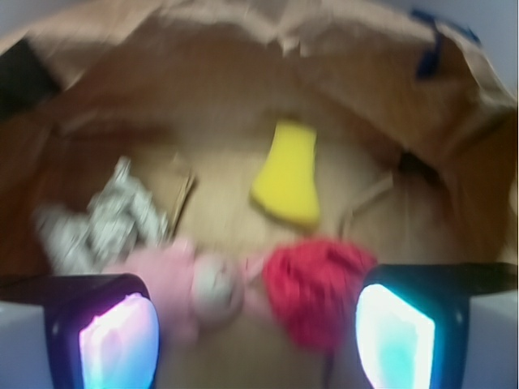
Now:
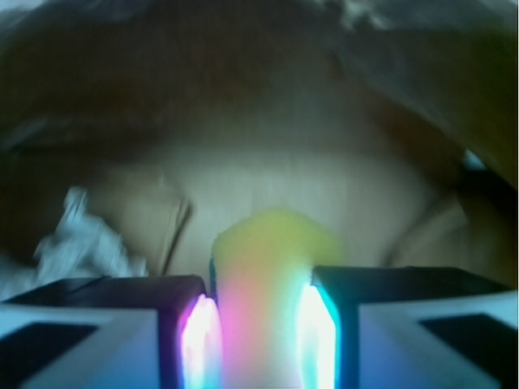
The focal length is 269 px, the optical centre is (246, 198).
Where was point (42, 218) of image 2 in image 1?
[88, 184]
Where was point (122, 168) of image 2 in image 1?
[148, 149]
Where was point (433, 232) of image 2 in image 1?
[380, 202]
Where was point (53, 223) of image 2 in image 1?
[99, 185]
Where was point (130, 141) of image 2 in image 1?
[153, 130]
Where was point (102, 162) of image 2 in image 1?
[133, 145]
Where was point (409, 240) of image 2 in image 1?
[360, 207]
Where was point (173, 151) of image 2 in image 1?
[184, 138]
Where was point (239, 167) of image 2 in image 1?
[233, 150]
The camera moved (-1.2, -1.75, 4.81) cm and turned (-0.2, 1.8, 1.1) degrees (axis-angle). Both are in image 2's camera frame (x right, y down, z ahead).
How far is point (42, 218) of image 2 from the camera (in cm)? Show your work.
In image 1: (88, 184)
Lens distortion: too large to triangulate
Depth: about 12.6 cm
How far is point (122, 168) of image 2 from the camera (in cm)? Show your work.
In image 1: (148, 149)
Lens distortion: small
With the camera's turn undone = (148, 149) rotated by (0.2, -1.8, -1.1) degrees = (137, 149)
Parallax in y = 149 - 168 = -19 px
Pixels from centre = 149 - 198 = -49 px
Depth = (focal length * move down - pixels from centre * move ahead) / parallax = (269 * (-1.75) - (-49) * 4.81) / (-19) = (-470.75 - (-235.69)) / (-19) = -235.06 / (-19) = 12.4 cm
